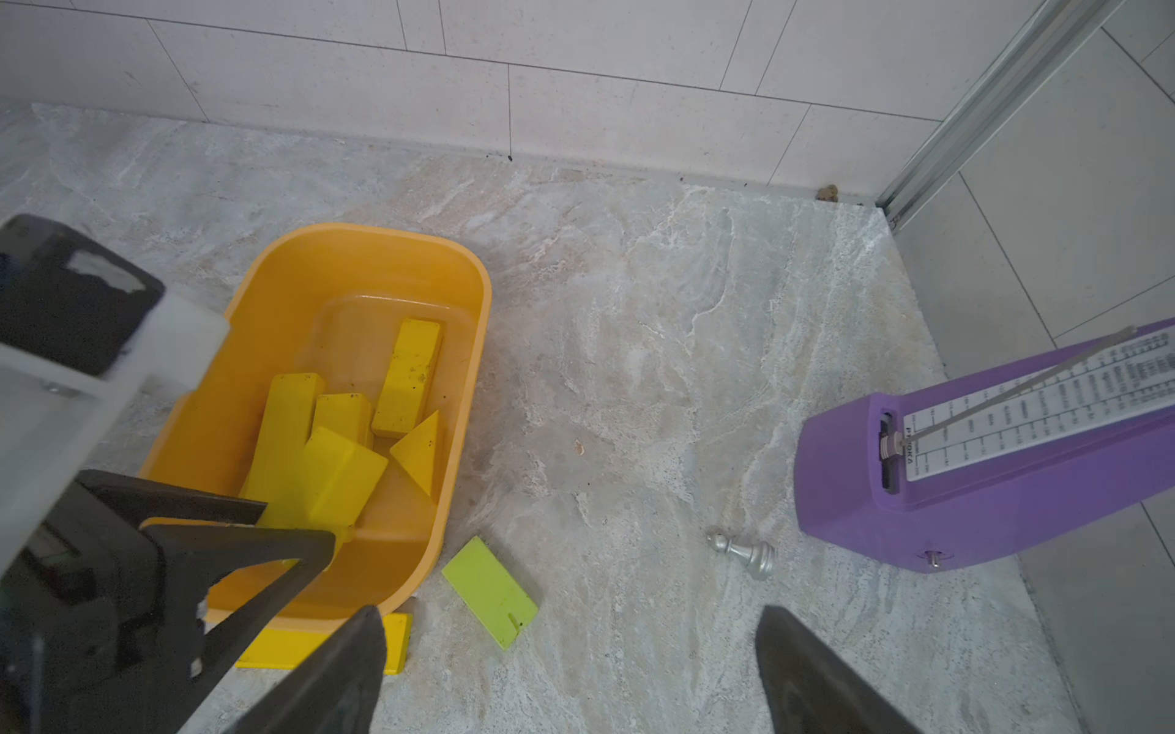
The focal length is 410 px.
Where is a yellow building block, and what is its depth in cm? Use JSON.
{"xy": [340, 411], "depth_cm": 28.0}
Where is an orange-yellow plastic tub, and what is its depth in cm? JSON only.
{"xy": [328, 294], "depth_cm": 34.0}
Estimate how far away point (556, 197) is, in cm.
43.0
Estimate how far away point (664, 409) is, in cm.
33.9
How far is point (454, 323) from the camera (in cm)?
35.3
